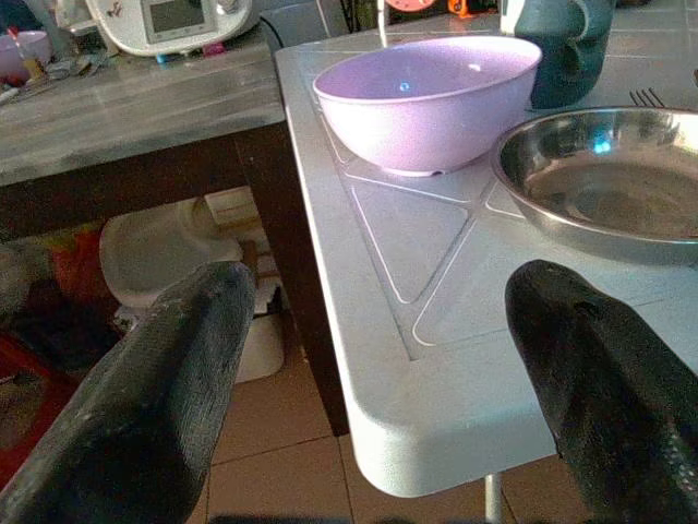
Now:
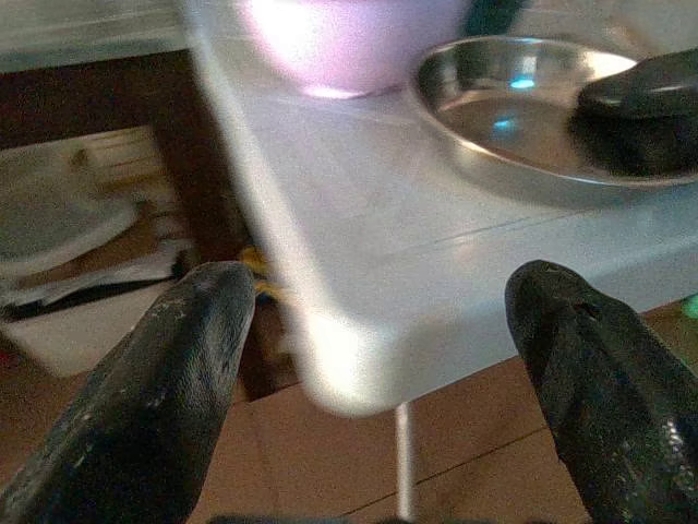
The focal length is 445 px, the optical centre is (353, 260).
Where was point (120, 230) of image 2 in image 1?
hidden
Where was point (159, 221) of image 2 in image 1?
[262, 259]
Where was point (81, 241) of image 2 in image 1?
hidden
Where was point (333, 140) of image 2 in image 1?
[405, 220]
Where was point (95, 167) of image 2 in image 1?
[210, 211]
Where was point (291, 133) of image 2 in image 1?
[368, 213]
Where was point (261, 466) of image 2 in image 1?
[345, 504]
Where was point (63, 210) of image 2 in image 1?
[183, 249]
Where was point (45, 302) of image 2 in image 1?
hidden
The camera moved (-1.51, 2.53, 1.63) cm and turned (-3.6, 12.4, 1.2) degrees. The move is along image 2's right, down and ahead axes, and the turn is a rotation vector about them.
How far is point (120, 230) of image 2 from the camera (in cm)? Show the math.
Same point in image 1: hidden, so can't triangulate
Depth ≈ 87.5 cm
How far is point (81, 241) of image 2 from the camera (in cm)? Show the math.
Same point in image 1: hidden, so can't triangulate
Depth ≈ 83.6 cm
